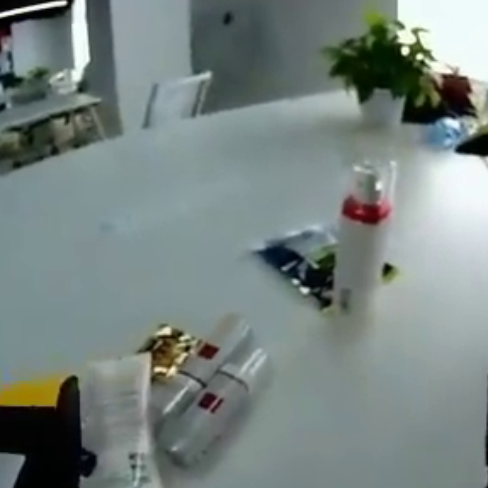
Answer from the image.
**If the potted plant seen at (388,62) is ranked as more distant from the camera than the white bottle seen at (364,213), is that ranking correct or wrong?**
correct

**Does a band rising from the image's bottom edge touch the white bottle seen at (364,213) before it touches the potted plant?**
yes

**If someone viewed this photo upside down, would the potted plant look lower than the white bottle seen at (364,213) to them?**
yes

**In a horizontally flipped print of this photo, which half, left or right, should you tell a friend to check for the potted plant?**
left

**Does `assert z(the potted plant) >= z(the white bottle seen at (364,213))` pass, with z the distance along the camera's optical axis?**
yes

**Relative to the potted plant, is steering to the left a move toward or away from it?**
away from

